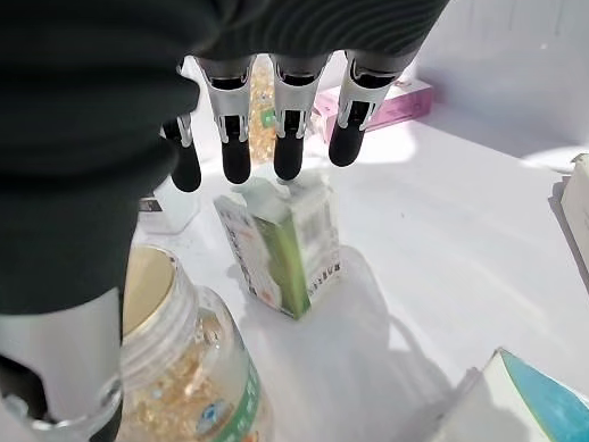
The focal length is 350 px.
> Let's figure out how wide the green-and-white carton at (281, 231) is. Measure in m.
About 0.057 m across.
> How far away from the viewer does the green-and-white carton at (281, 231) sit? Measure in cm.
About 15.4 cm.
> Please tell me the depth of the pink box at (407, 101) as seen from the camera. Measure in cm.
I'd estimate 33.9 cm.
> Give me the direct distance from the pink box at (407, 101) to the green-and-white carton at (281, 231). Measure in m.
Around 0.264 m, point to point.
